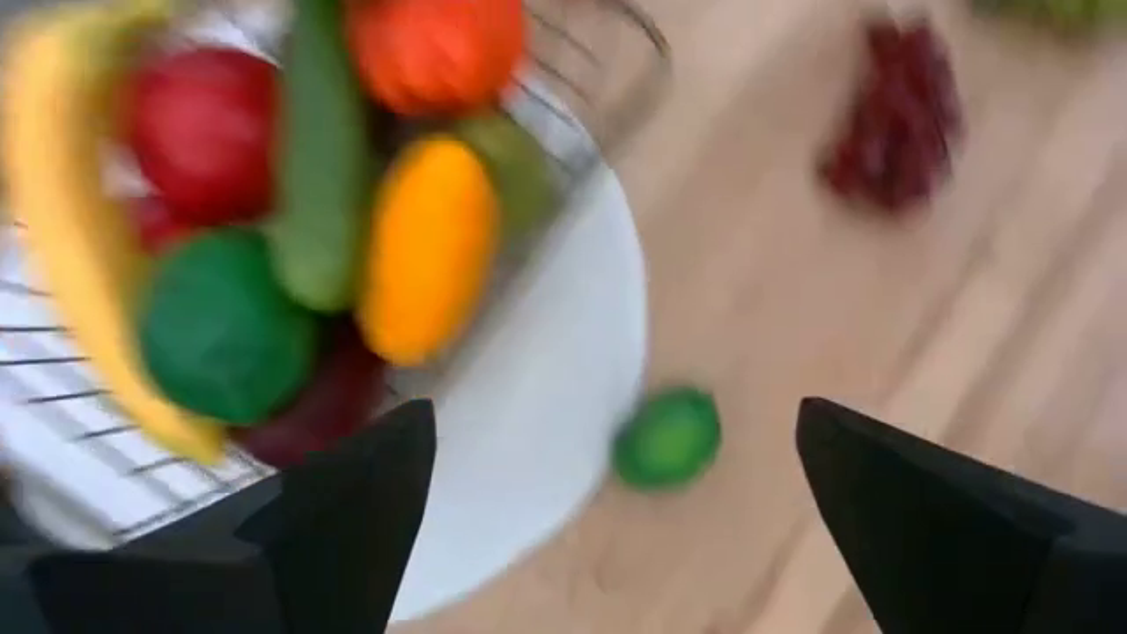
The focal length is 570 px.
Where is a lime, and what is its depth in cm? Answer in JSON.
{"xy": [668, 437], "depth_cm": 29.6}
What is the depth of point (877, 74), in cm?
36.0
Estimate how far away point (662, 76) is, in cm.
36.8
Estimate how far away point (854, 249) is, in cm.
36.6
